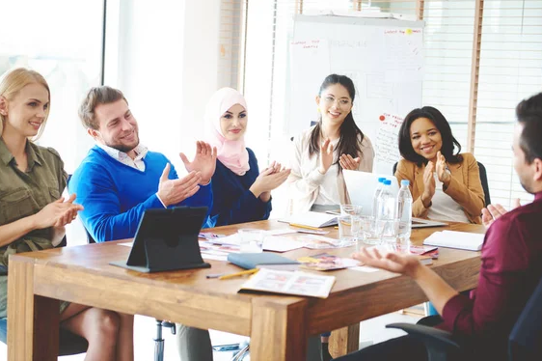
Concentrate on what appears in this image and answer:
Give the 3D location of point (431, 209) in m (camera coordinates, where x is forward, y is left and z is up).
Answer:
(3.66, -0.80, -0.15)

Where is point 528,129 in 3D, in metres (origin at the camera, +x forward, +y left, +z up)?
(1.70, -0.60, 0.12)

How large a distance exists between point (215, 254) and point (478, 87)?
117 inches

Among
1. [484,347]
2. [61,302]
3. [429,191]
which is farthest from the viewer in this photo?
[429,191]

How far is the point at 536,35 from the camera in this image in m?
4.54

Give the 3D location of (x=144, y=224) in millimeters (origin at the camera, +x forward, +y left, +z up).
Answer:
(1930, 333, -115)

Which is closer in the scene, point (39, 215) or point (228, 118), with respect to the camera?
point (39, 215)

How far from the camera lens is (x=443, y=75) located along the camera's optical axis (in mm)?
4748

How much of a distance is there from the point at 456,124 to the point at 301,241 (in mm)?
2522

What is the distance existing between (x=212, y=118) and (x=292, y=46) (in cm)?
138

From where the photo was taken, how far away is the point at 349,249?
8.13 ft

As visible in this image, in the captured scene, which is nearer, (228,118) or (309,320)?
(309,320)

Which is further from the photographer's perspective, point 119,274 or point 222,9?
point 222,9

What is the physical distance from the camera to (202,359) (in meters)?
2.89

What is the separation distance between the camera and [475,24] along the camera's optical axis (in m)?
4.58

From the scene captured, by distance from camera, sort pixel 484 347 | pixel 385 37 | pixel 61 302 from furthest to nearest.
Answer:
pixel 385 37
pixel 61 302
pixel 484 347

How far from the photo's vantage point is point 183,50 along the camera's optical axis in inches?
189

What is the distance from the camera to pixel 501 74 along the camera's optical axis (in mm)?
4617

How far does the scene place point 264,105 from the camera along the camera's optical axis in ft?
17.1

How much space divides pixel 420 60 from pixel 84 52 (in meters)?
2.12

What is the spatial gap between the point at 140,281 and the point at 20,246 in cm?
78

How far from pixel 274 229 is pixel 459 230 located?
2.61 feet

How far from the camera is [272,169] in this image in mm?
3291
